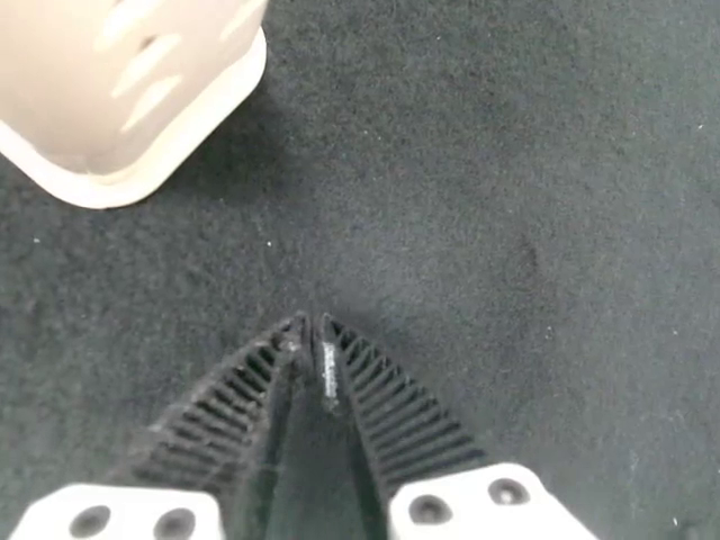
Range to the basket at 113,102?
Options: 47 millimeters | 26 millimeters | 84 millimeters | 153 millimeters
84 millimeters

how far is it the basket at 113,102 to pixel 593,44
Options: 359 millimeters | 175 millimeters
175 millimeters

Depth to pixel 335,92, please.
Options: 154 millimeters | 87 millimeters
154 millimeters

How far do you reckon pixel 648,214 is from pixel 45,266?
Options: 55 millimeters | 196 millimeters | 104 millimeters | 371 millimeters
196 millimeters

